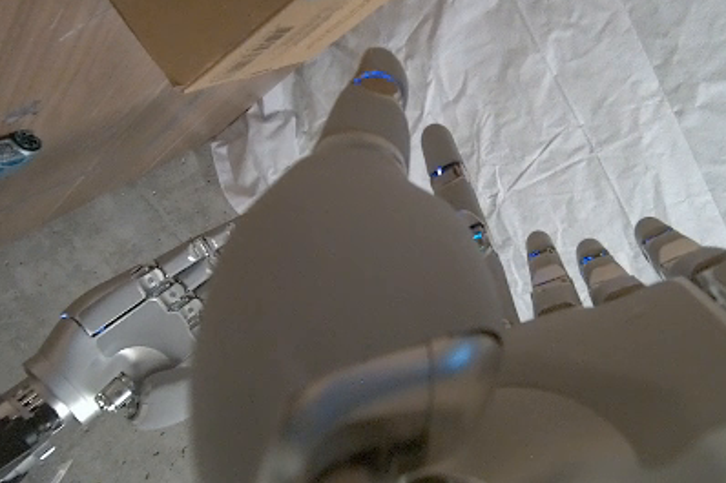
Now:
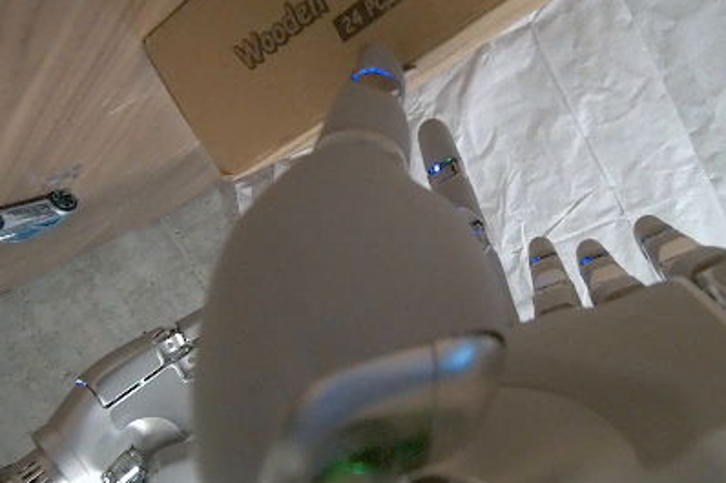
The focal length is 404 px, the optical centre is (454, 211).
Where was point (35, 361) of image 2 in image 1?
[22, 321]
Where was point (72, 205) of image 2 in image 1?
[36, 145]
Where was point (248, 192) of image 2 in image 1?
[224, 152]
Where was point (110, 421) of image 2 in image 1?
[98, 349]
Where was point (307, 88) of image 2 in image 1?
out of view
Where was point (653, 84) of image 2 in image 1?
[619, 18]
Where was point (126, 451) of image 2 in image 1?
[117, 377]
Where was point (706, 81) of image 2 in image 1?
[669, 11]
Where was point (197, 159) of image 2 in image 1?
[164, 109]
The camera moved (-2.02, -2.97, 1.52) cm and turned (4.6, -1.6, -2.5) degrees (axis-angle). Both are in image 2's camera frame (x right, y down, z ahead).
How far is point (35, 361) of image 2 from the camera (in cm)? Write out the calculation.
Match in image 1: (22, 321)
Lens distortion: small, but non-square pixels can throw off triangulation
Depth by eye ≈ 58.3 cm
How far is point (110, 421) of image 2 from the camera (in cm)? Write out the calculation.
Match in image 1: (98, 349)
Lens distortion: small, but non-square pixels can throw off triangulation
Depth by eye ≈ 31.4 cm
